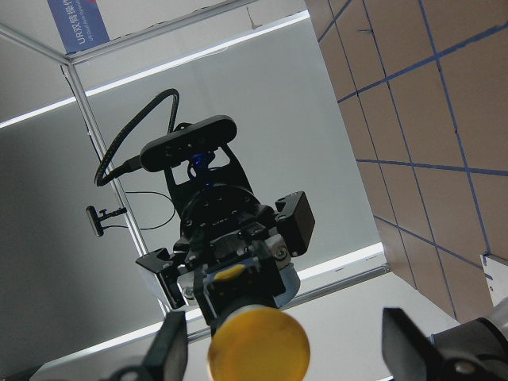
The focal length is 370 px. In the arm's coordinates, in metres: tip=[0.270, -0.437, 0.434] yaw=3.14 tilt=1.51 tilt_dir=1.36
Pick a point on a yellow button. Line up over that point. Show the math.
Yellow button: at (259, 345)
Going straight down, the gripper lands: right of the image
Offset right in the image ≈ -0.003 m
Offset up in the image ≈ 0.032 m
Image right, in the arm's axes = (cos(yaw), sin(yaw)) = (cos(3.14), sin(3.14)) = (-1.000, 0.002)
Image up, in the arm's axes = (-sin(yaw), cos(yaw)) = (-0.002, -1.000)
Move = offset right × image right + offset up × image up = -0.003 × (-1.000, 0.002) + 0.032 × (-0.002, -1.000) = (0.003, -0.032) m
Target = tip + move = (0.270, -0.437) + (0.003, -0.032) = (0.273, -0.469) m
Length of the move = √(0.003² + (-0.032)²) = 0.032 m
Lined up before the move (within 0.02 m)? 0.032 ≥ 0.02, so no
